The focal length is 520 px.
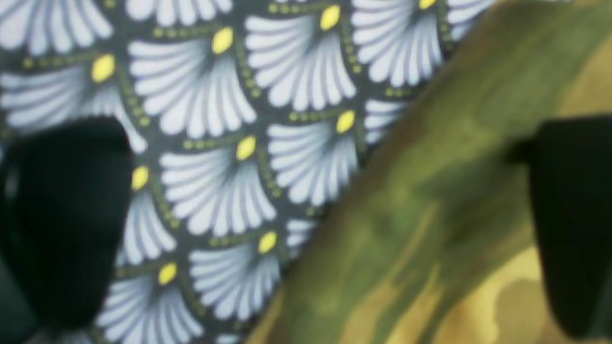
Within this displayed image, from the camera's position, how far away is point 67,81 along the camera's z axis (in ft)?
0.389

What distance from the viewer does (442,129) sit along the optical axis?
0.418 feet

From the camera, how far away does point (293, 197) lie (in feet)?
0.463

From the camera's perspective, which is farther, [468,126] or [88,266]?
[468,126]

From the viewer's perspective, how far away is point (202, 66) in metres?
0.125

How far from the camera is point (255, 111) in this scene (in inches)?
5.20

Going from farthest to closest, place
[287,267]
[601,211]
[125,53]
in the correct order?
[287,267], [125,53], [601,211]

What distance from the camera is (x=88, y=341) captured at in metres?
0.139

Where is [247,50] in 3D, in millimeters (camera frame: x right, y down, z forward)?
(-14, -29, 127)

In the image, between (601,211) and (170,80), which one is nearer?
(601,211)

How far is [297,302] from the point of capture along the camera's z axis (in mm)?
139

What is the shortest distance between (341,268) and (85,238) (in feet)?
0.230

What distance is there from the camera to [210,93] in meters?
0.128

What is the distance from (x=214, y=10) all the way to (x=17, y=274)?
74mm

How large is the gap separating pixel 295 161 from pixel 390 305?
46 millimetres

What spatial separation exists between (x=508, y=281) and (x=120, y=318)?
105 mm

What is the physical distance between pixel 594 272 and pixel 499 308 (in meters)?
0.073

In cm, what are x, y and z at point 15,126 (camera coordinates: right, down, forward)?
(-6.4, -1.0, 11.8)

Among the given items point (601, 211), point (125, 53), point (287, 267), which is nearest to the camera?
point (601, 211)

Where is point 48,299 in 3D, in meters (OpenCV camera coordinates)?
(-0.036, 0.018, 0.074)

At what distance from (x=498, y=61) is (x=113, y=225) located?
97mm

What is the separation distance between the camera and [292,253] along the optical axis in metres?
0.146

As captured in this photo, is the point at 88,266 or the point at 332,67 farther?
the point at 332,67
